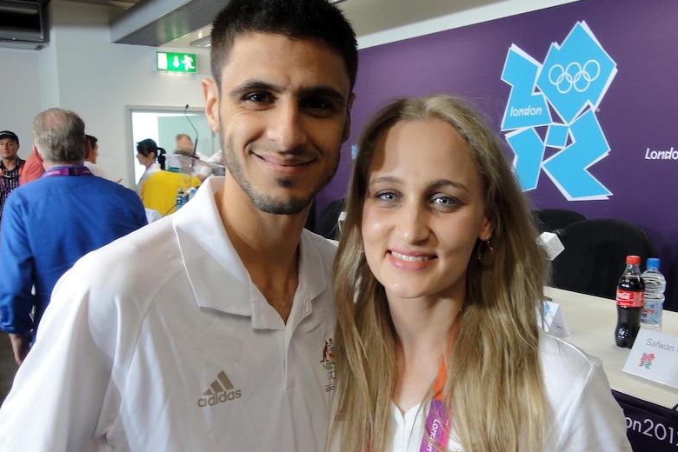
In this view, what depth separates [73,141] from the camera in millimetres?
2456

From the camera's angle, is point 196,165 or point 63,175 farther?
point 196,165

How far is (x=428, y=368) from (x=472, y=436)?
0.18 meters

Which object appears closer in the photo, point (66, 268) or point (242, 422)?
point (242, 422)

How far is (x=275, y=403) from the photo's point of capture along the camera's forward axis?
1.01 metres

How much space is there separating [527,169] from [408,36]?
1.89 meters

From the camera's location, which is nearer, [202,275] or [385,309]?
[202,275]

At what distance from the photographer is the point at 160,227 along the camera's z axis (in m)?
1.06

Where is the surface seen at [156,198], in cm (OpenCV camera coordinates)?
(-140, -21, 419)

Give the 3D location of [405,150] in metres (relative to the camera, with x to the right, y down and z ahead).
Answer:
(0.13, -0.15, 1.07)

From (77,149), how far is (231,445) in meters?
1.96

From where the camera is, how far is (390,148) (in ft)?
3.64

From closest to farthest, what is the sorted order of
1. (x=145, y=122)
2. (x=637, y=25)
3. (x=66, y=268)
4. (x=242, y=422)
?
(x=242, y=422), (x=66, y=268), (x=637, y=25), (x=145, y=122)

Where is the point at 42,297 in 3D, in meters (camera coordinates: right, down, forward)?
(-1.30, 0.32, 2.40)

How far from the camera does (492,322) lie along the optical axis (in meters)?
1.13

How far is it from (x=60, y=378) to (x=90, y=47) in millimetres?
6633

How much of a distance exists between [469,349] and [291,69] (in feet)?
2.15

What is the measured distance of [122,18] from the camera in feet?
20.2

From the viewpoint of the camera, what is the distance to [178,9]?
5199mm

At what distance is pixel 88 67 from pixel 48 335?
6.49m

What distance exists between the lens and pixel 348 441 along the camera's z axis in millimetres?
1081

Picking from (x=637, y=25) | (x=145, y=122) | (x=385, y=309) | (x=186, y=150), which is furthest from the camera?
(x=145, y=122)

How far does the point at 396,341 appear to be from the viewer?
48.6 inches
